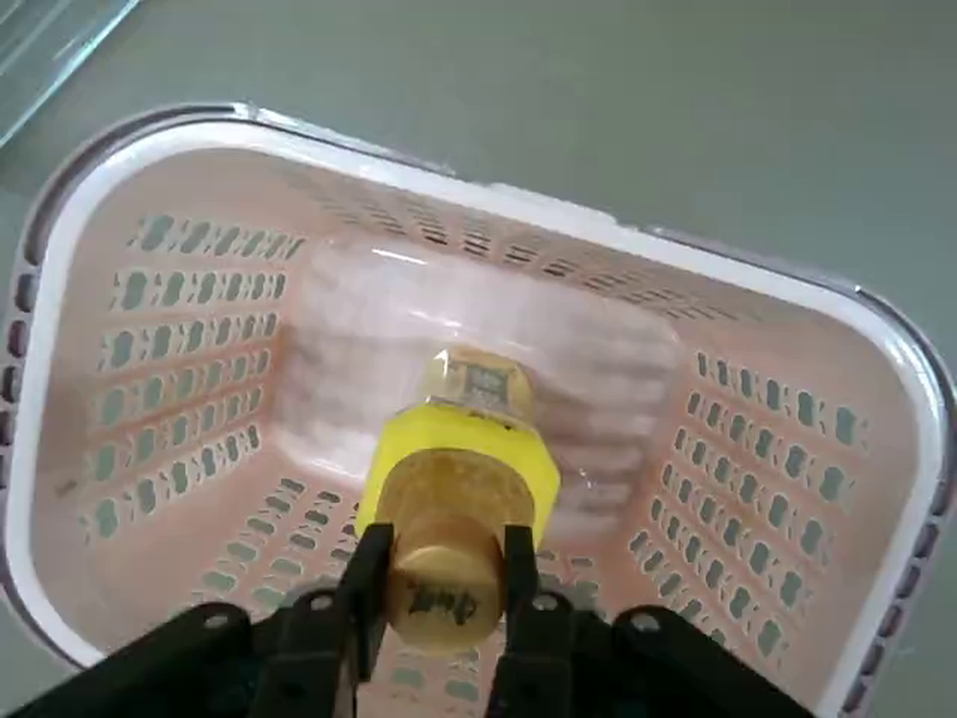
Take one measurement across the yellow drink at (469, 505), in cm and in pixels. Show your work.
Actual size ≈ 5.8 cm
Edge pixels: (369, 473), (542, 528)
Size in the image = sqrt((542 - 369)^2 + (528 - 473)^2) = 182 px
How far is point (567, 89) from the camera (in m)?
0.326
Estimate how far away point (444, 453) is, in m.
0.176
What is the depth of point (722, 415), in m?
0.293
